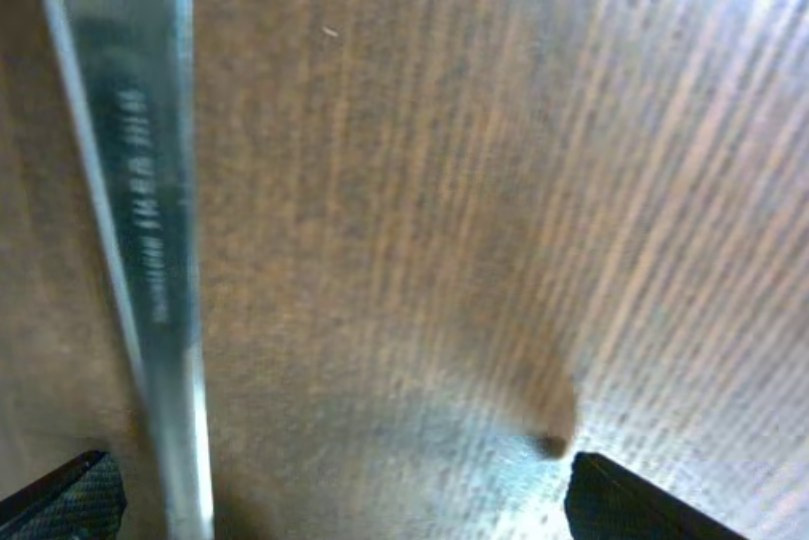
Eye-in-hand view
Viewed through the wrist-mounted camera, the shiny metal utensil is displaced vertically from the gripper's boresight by 0.072 m up.
